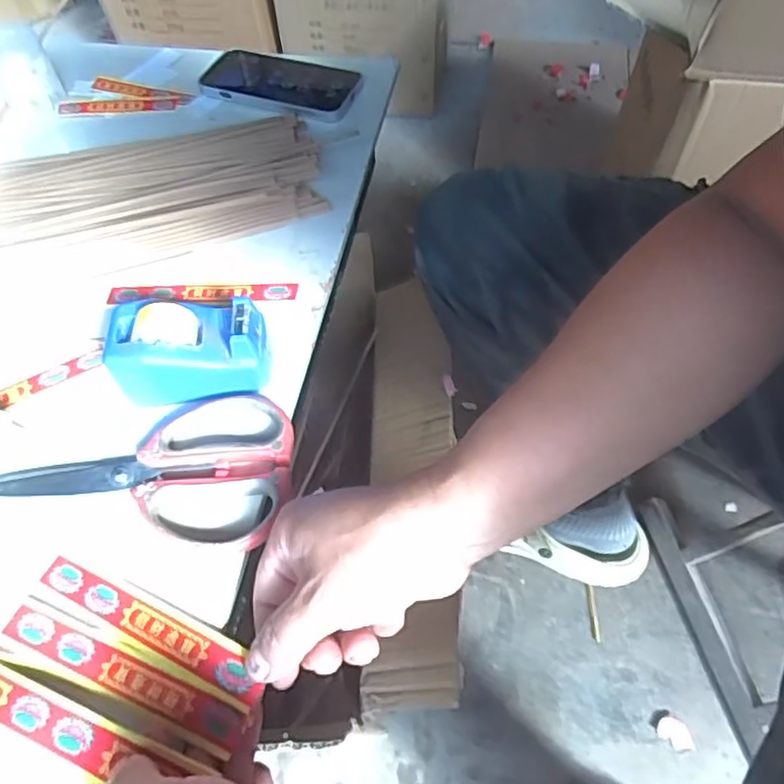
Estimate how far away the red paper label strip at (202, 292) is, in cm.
48.8
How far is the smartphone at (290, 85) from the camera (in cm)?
64.3
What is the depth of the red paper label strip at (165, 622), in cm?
34.3
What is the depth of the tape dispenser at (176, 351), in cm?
42.3
